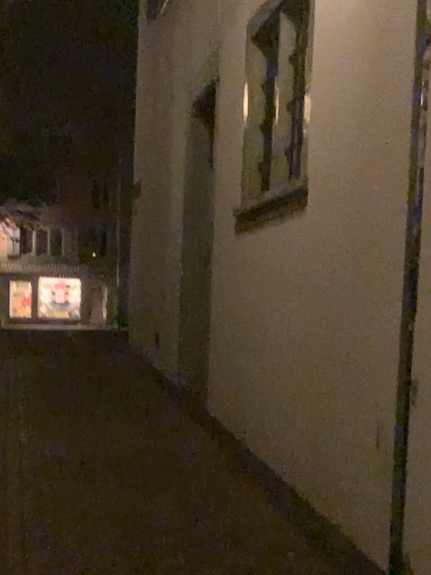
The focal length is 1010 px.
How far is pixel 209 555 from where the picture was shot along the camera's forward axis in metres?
4.79

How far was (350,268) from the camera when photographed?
15.4ft

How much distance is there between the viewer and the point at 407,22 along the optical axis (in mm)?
4189

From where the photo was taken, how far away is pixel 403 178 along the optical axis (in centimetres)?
422

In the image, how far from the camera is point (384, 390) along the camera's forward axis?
165 inches

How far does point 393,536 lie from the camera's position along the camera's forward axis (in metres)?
4.03
